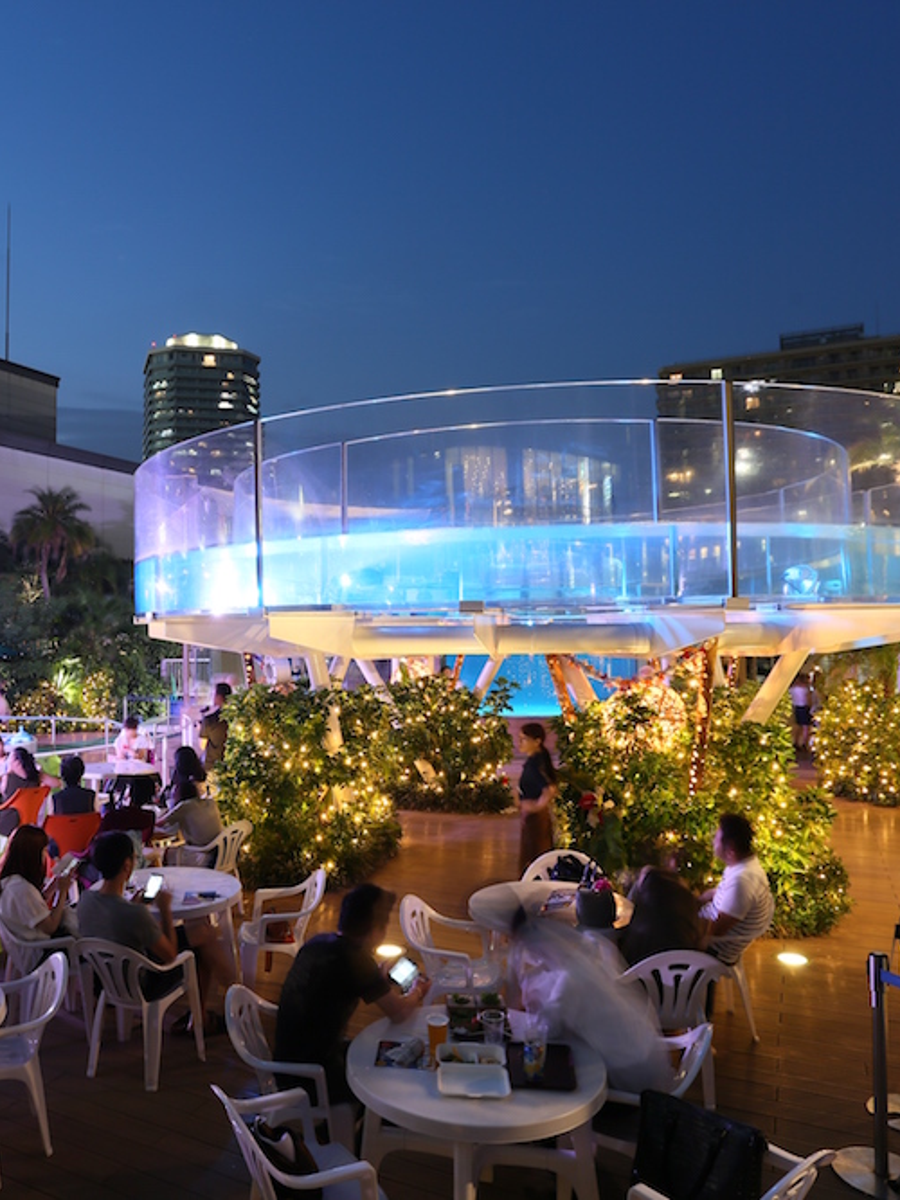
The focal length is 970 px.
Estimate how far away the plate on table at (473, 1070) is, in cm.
359.0
